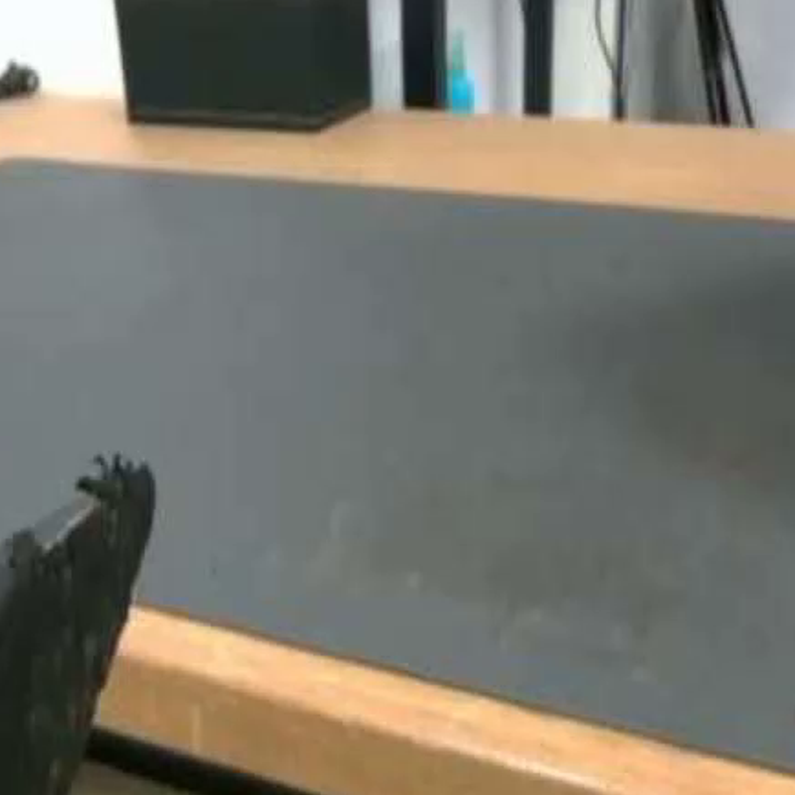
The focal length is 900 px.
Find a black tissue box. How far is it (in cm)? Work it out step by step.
Pixel: (248, 52)
Endpoints: (121, 55), (368, 49)
Size in pixels = √((368 - 121)² + (55 - 49)²) = 247 px
True size ≈ 22.8 cm
Distance from the camera = focal length · true size / size in pixels = 900 · 22.8 / 247 = 83.1 cm
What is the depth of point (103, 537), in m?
0.111
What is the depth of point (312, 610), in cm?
27.5
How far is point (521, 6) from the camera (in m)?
1.493
